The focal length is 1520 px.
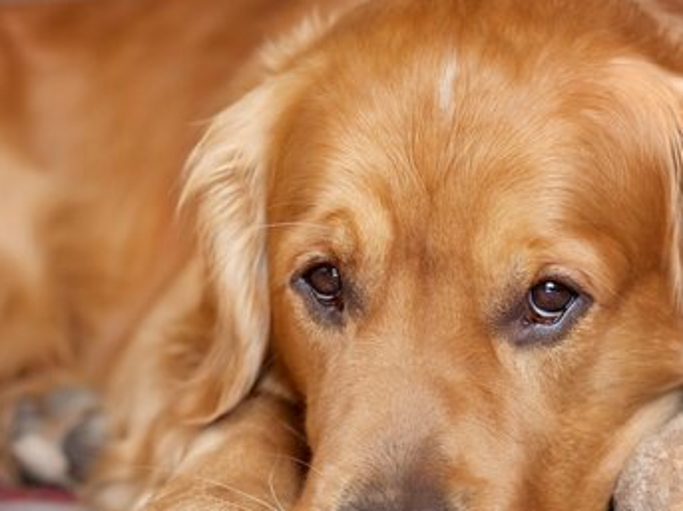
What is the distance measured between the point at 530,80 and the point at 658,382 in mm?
589

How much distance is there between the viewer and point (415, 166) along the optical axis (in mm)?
2643

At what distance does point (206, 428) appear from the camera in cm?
315

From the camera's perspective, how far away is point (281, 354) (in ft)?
9.96

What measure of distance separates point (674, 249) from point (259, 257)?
849mm

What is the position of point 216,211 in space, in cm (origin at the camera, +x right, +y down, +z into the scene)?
(-27, -9, 325)

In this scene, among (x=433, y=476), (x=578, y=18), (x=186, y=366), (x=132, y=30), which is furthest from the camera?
(x=132, y=30)

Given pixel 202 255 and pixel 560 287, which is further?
pixel 202 255

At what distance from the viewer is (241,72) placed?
3580 mm

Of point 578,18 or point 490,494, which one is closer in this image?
point 490,494

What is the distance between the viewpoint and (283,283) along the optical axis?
2.89 m

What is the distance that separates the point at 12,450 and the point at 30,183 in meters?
0.76

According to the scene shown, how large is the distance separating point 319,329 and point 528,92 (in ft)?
1.87

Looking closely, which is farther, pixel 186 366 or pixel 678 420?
pixel 186 366

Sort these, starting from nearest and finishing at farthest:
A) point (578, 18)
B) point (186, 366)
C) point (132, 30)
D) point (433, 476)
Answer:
point (433, 476) → point (578, 18) → point (186, 366) → point (132, 30)

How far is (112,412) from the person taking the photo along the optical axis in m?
3.80

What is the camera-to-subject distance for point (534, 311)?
8.43 feet

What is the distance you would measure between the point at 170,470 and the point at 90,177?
4.32 ft

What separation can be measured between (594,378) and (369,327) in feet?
1.31

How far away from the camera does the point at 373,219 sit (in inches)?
105

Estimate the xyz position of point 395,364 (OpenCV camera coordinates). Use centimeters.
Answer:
(9, 18, 254)

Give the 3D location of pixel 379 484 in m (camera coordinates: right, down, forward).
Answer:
(0.06, 0.36, 2.36)

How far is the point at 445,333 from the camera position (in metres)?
2.54
